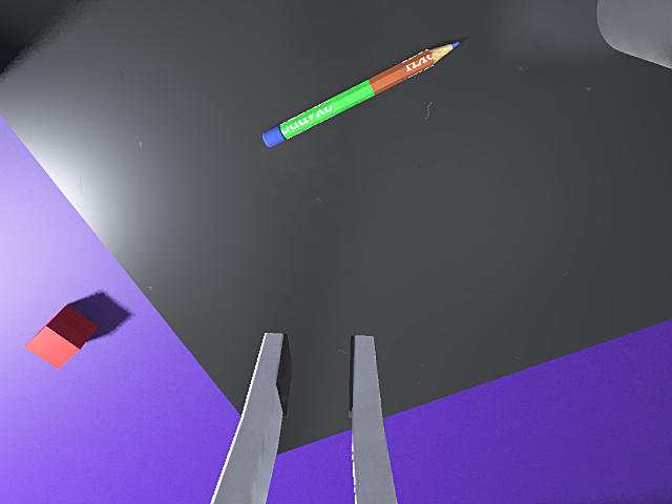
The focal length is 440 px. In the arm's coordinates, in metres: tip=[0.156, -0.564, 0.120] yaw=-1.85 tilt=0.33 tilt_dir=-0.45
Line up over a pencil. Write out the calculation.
Pencil: at (356, 95)
Where the gripper would land: (326, 188)
Offset right in the image ≈ 0.016 m
Offset up in the image ≈ 0.053 m
Image right, in the arm's axes = (cos(yaw), sin(yaw)) = (cos(-1.85), sin(-1.85)) = (-0.276, -0.961)
Image up, in the arm's axes = (-sin(yaw), cos(yaw)) = (0.961, -0.276)
Move = offset right × image right + offset up × image up = 0.016 × (-0.276, -0.961) + 0.053 × (0.961, -0.276) = (0.047, -0.030) m
Target = tip + move = (0.156, -0.564) + (0.047, -0.030) = (0.203, -0.594) m
Distance to move = √(0.047² + (-0.030)²) = 0.056 m
Lined up before the move (within 0.02 m)? 0.056 ≥ 0.02, so no
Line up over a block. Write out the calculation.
Block: at (62, 337)
Where the gripper would land: (326, 188)
Offset right in the image ≈ -0.168 m
Offset up in the image ≈ -0.091 m
Image right, in the arm's axes = (cos(yaw), sin(yaw)) = (cos(-1.85), sin(-1.85)) = (-0.276, -0.961)
Image up, in the arm's axes = (-sin(yaw), cos(yaw)) = (0.961, -0.276)
Move = offset right × image right + offset up × image up = -0.168 × (-0.276, -0.961) + (-0.091) × (0.961, -0.276) = (-0.041, 0.187) m
Target = tip + move = (0.156, -0.564) + (-0.041, 0.187) = (0.115, -0.377) m
Distance to move = √((-0.041)² + 0.187²) = 0.191 m
Lined up before the move (within 0.02 m)? 0.191 ≥ 0.02, so no
